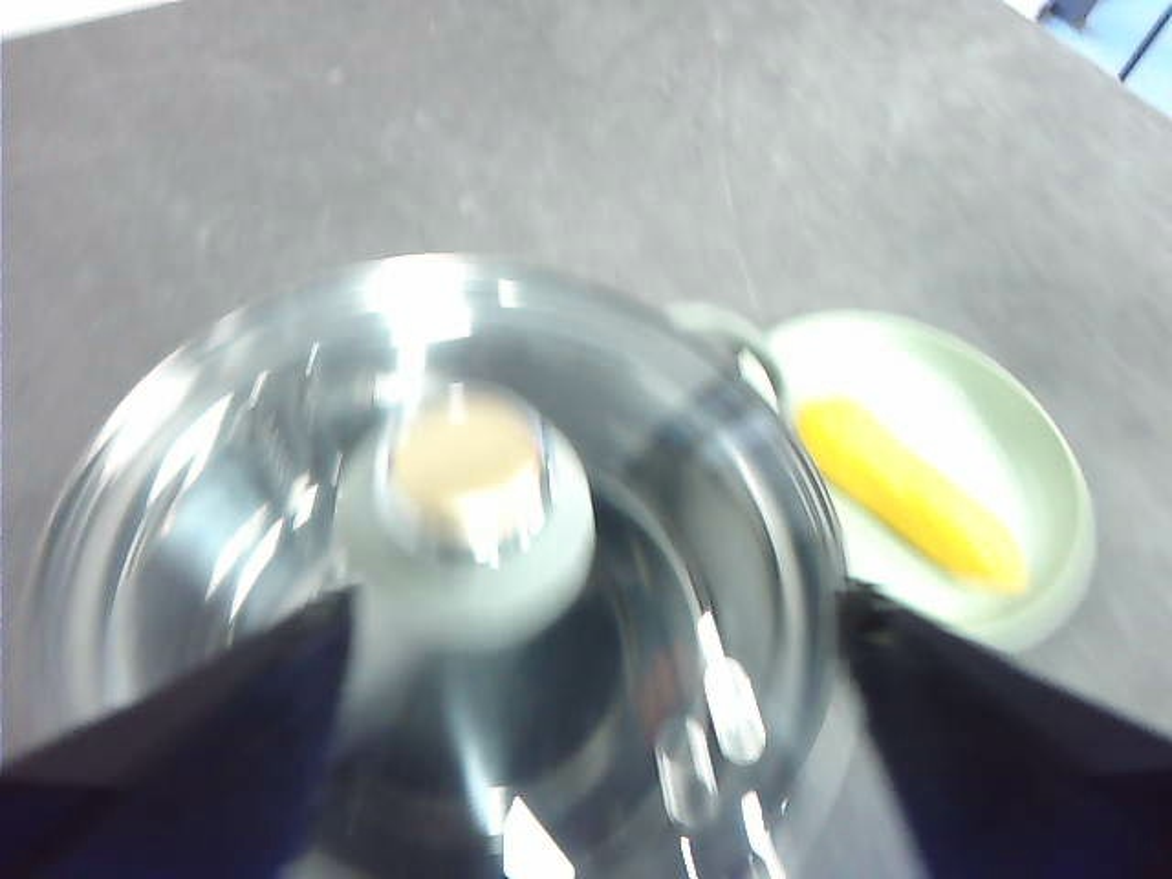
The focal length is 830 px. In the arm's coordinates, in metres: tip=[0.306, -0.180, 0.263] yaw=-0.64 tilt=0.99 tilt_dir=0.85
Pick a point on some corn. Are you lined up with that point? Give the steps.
Corn: pixel (922, 504)
Going straight down, the gripper lands at: (543, 829)
Error right in the picture: about 0.184 m
Error up in the picture: about 0.160 m
Picture right, in the arm's axes = (cos(yaw), sin(yaw)) = (cos(-0.64), sin(-0.64)) = (0.802, -0.597)
Picture up, in the arm's axes = (-sin(yaw), cos(yaw)) = (0.597, 0.802)
Move = error right * picture right + error up * picture up = 0.184 * (0.802, -0.597) + 0.160 * (0.597, 0.802) = (0.243, 0.018) m
New position = tip + move = (0.306, -0.180) + (0.243, 0.018) = (0.549, -0.162) m
Length of the move = sqrt(0.243^2 + 0.018^2) = 0.244 m
Lined up (within 0.02 m)? 0.244 >= 0.02, so no
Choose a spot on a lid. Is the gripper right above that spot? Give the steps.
Lid: pixel (575, 530)
Going straight down, the gripper lands at: (543, 829)
Error right in the picture: about 0.002 m
Error up in the picture: about 0.058 m
Picture right, in the arm's axes = (cos(yaw), sin(yaw)) = (cos(-0.64), sin(-0.64)) = (0.802, -0.597)
Picture up, in the arm's axes = (-sin(yaw), cos(yaw)) = (0.597, 0.802)
Move = error right * picture right + error up * picture up = 0.002 * (0.802, -0.597) + 0.058 * (0.597, 0.802) = (0.036, 0.045) m
New position = tip + move = (0.306, -0.180) + (0.036, 0.045) = (0.342, -0.135) m
Length of the move = sqrt(0.036^2 + 0.045^2) = 0.058 m
Lined up (within 0.02 m)? 0.058 >= 0.02, so no
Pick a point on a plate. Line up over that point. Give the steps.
Plate: pixel (962, 412)
Going straight down, the gripper lands at: (543, 829)
Error right in the picture: about 0.239 m
Error up in the picture: about 0.239 m
Picture right, in the arm's axes = (cos(yaw), sin(yaw)) = (cos(-0.64), sin(-0.64)) = (0.802, -0.597)
Picture up, in the arm's axes = (-sin(yaw), cos(yaw)) = (0.597, 0.802)
Move = error right * picture right + error up * picture up = 0.239 * (0.802, -0.597) + 0.239 * (0.597, 0.802) = (0.334, 0.049) m
New position = tip + move = (0.306, -0.180) + (0.334, 0.049) = (0.640, -0.131) m
Length of the move = sqrt(0.334^2 + 0.049^2) = 0.338 m
Lined up already (within 0.02 m)? 0.338 >= 0.02, so no
